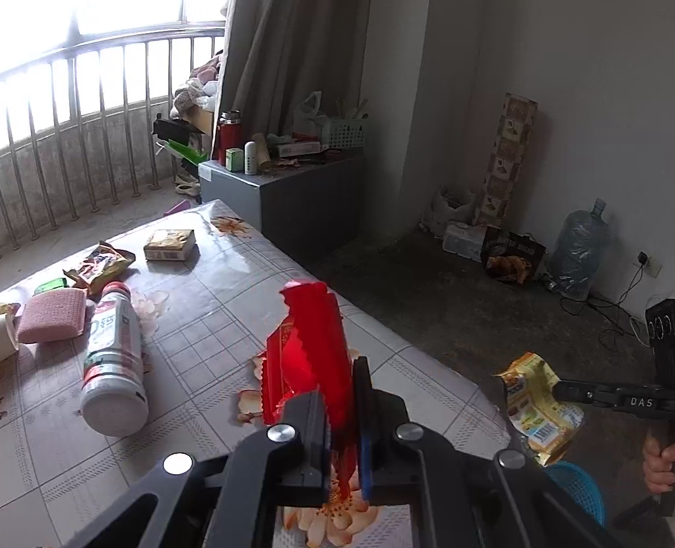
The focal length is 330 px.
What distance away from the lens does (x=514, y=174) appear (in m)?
1.363

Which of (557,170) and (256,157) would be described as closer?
(256,157)

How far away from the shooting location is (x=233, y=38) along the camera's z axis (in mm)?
880

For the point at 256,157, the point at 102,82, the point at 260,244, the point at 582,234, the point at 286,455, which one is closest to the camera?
the point at 286,455

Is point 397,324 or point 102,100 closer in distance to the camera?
point 397,324

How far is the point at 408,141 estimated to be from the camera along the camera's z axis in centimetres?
127.7

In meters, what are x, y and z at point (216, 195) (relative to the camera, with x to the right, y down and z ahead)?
(-0.442, -0.291, 1.134)

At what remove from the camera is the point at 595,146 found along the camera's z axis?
1.151 metres

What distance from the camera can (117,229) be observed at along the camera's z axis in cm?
155.1

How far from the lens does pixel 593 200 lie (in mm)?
1259

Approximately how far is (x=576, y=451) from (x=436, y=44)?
5.164ft

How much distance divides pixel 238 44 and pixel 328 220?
770mm

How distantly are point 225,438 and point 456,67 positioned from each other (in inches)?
64.81

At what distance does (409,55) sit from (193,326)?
1.269 metres

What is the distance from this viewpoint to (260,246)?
21.59 inches

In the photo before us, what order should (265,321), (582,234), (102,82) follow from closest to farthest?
(265,321) → (582,234) → (102,82)

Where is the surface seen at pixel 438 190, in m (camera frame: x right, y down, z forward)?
(0.538, -0.452, 1.674)

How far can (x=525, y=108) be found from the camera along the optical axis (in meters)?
1.184

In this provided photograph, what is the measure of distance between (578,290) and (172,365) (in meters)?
1.656

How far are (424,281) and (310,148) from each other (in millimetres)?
686

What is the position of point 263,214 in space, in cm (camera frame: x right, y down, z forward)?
(-23.2, -18.8, 101.5)

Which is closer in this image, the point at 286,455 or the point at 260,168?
the point at 286,455

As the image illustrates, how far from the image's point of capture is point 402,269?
135.7 cm
